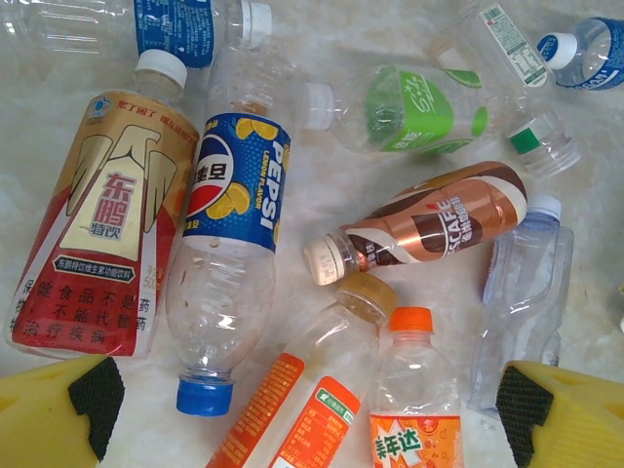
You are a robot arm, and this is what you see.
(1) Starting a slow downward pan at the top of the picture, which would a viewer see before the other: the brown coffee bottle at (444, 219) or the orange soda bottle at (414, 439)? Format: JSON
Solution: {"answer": "the brown coffee bottle"}
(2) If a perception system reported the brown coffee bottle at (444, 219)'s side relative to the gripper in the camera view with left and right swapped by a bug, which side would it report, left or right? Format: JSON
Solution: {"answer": "left"}
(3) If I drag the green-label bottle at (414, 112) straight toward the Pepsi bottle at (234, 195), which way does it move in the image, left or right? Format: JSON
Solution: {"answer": "left"}
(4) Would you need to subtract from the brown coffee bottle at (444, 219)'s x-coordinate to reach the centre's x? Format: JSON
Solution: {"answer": "yes"}
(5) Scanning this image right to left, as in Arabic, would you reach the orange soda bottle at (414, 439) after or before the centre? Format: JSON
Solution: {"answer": "before"}
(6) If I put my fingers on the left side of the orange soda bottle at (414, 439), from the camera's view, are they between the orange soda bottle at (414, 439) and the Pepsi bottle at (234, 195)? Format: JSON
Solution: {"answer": "yes"}
